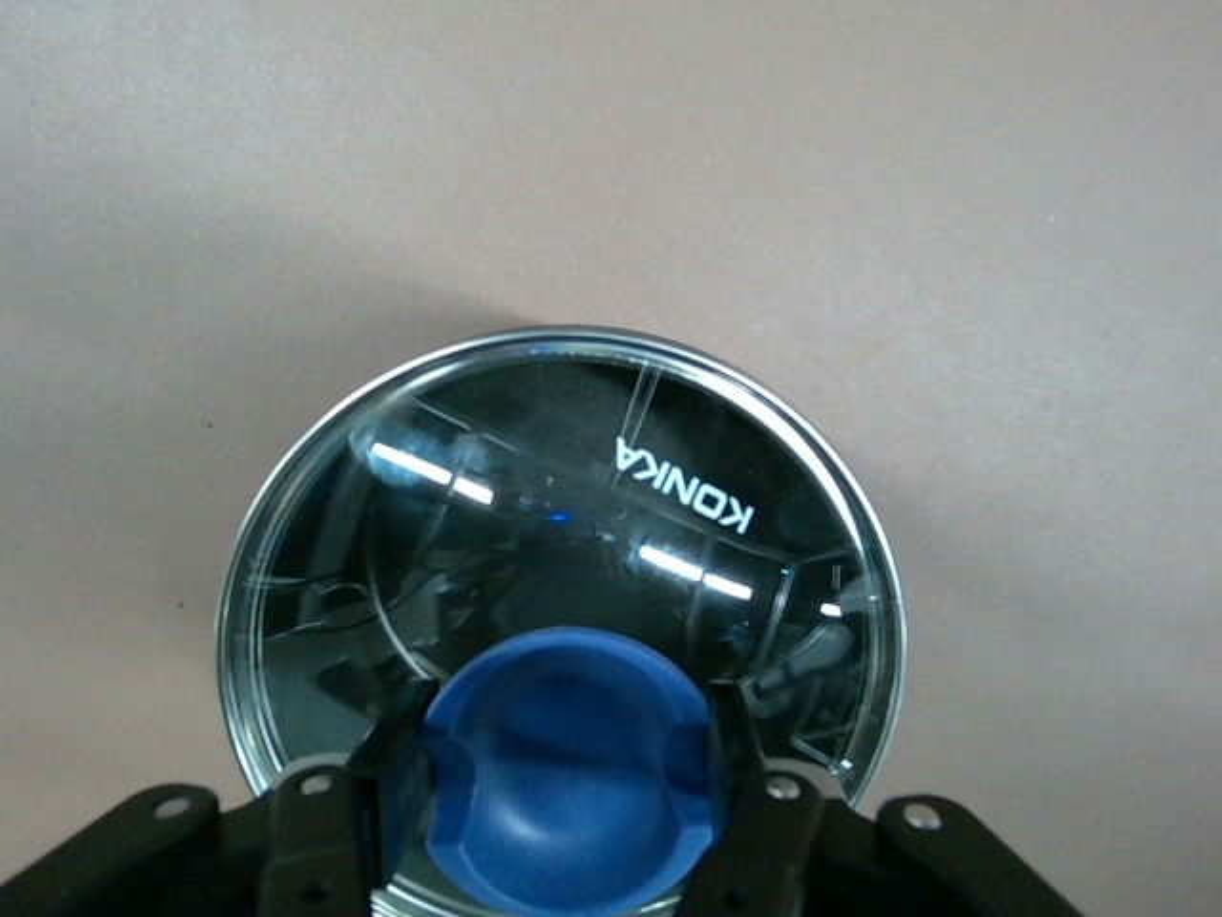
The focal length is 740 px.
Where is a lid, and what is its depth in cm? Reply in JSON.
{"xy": [537, 478], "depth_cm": 18.7}
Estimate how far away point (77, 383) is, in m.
0.25
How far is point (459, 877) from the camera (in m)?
0.14
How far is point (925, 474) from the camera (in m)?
0.27
